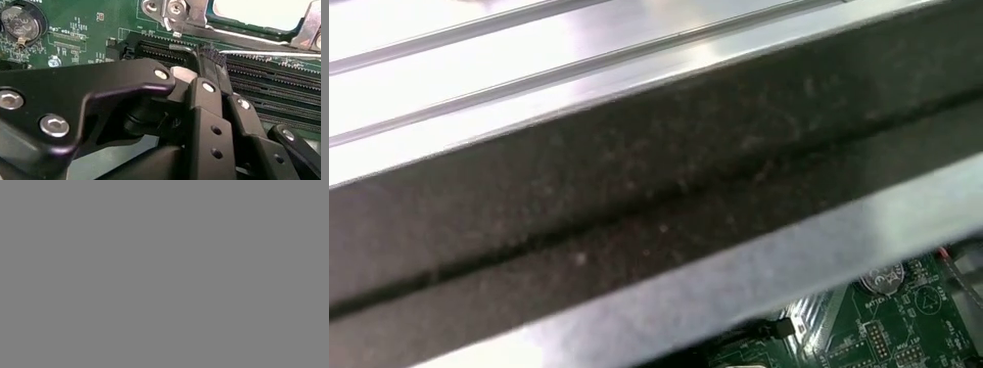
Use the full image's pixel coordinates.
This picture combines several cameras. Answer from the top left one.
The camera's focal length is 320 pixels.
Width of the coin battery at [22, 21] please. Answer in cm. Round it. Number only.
2
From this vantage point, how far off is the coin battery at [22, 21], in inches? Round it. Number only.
6
